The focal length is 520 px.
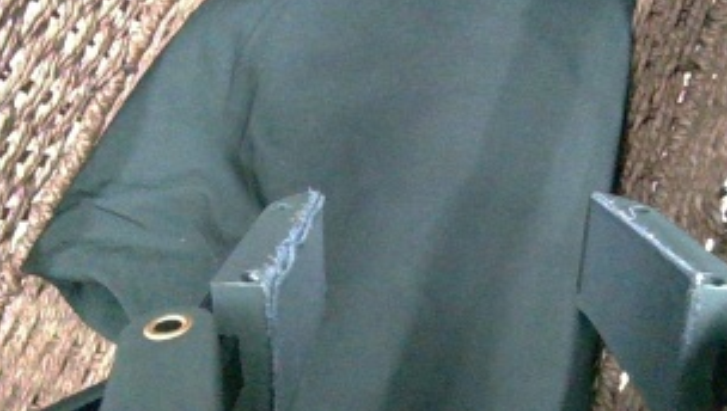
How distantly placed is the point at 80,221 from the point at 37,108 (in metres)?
0.052

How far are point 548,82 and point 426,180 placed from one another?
0.059 metres

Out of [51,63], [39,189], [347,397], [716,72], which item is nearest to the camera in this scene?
[347,397]

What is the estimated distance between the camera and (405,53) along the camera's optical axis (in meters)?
0.173

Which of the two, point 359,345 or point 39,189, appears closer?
point 359,345

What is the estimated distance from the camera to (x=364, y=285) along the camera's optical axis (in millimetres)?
168

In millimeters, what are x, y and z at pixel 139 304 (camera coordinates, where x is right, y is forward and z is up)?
(-78, 191, -35)

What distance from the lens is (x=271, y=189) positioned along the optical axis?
169 millimetres

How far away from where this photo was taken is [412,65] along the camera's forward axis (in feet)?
0.568

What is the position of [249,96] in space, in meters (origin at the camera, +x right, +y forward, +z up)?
(-0.039, 0.183, 0.038)

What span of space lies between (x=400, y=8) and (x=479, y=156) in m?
0.057

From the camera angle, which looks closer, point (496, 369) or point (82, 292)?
point (496, 369)

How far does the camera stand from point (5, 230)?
231 mm

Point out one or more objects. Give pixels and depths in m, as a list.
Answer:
- dark green garment (429,125): 0.173 m

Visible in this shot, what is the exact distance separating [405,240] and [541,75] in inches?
3.04

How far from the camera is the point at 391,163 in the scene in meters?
0.171

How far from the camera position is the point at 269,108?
0.177 m

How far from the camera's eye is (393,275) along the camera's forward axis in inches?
6.68
